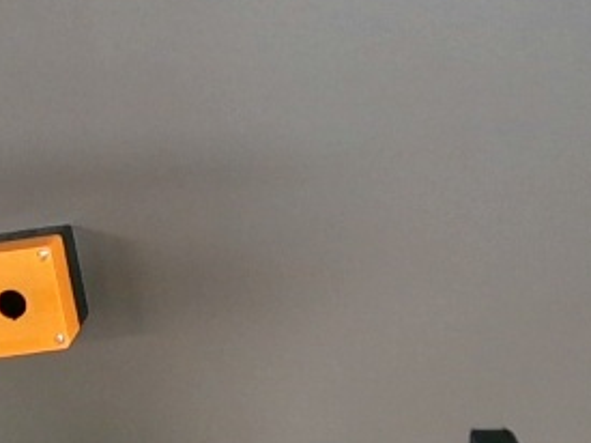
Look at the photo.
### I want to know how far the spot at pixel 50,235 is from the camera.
638 millimeters

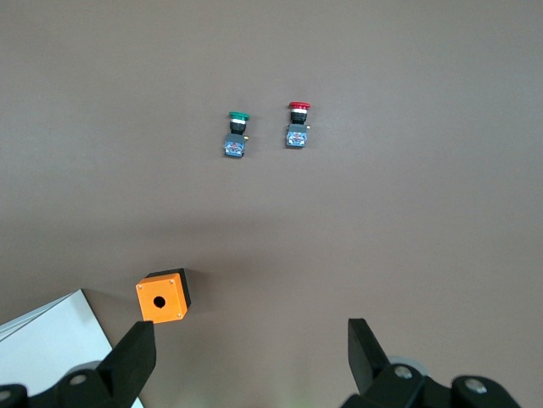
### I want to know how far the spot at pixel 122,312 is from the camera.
656 millimeters

